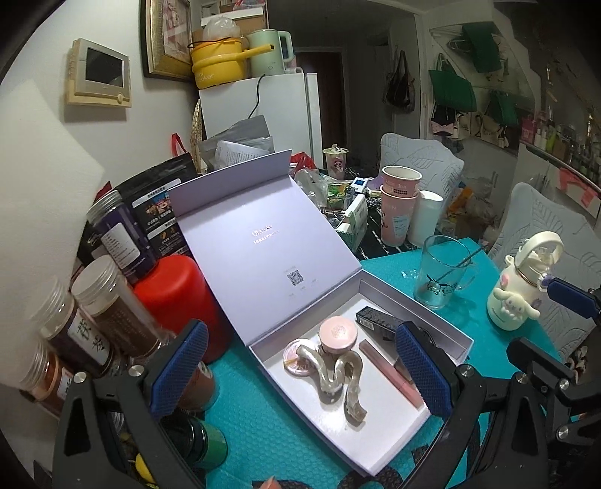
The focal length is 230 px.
Input: The round pink compact near (x=337, y=331): how wide? In centimetres, please.
Output: 4.9 cm
